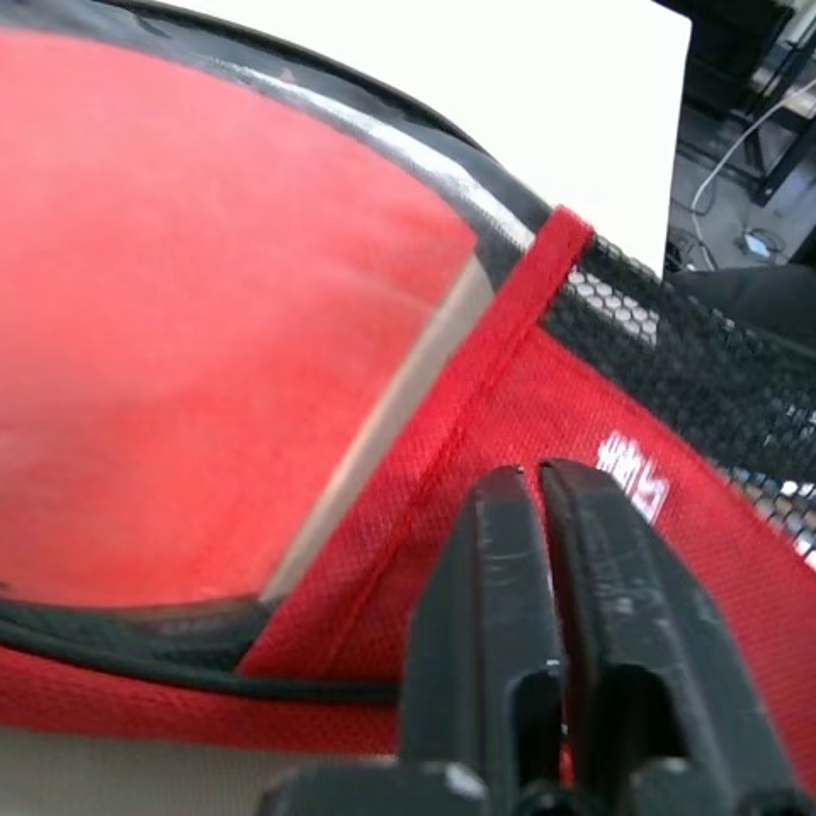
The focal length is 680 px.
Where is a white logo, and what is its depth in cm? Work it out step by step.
Pixel: (623, 459)
Edge pixels: (604, 442), (662, 504)
Span in pixels = sqrt((662 - 604)^2 + (504 - 442)^2) = 85 px
Actual span: about 1.6 cm
Depth = focal length * actual span / span in pixels = 680 * 1.6 / 85 = 12.8 cm
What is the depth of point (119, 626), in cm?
10.1
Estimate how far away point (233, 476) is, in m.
0.12
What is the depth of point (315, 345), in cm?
13.7
